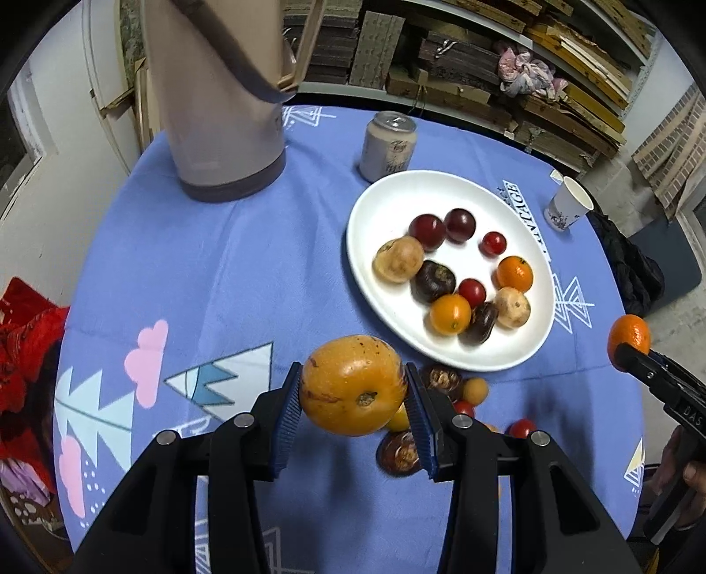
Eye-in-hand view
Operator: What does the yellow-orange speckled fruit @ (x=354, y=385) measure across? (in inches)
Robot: 1.6 inches.
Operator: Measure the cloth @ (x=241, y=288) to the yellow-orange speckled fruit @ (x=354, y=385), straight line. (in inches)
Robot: 7.7 inches.
